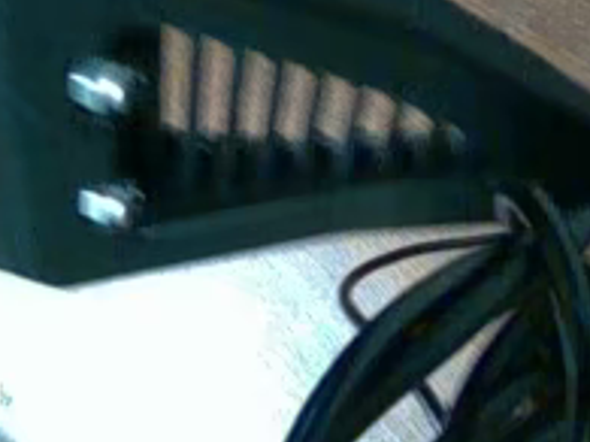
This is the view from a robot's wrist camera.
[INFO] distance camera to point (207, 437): 42.2 centimetres
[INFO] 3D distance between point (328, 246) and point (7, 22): 30.4 centimetres
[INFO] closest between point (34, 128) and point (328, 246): point (34, 128)
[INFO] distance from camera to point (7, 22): 10.4 centimetres
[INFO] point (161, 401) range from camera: 44.6 centimetres
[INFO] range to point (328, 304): 39.6 centimetres
